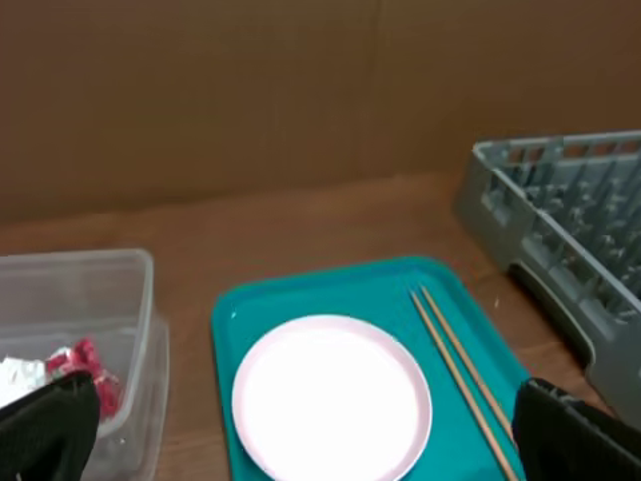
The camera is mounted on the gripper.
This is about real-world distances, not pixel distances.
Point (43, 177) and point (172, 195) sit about 173 millimetres from each other.
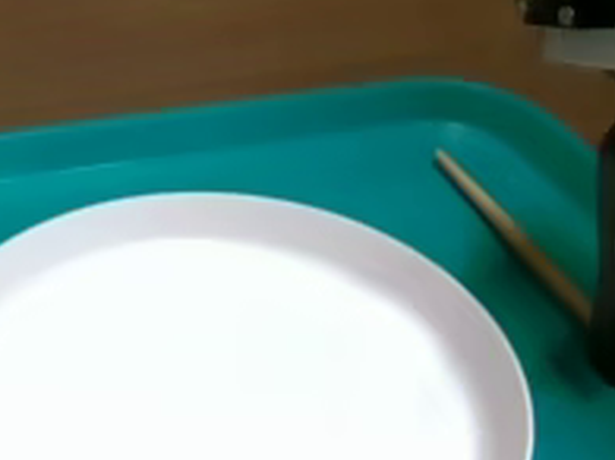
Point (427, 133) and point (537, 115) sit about 48 millimetres from each other.
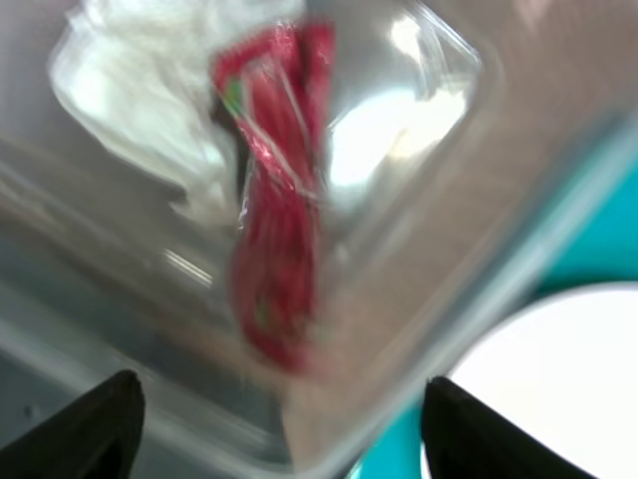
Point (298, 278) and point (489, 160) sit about 115 millimetres from each other.
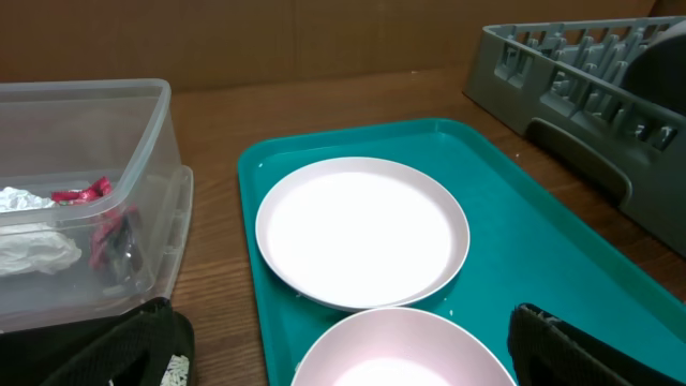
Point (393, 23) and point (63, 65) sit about 507 millimetres from each other.
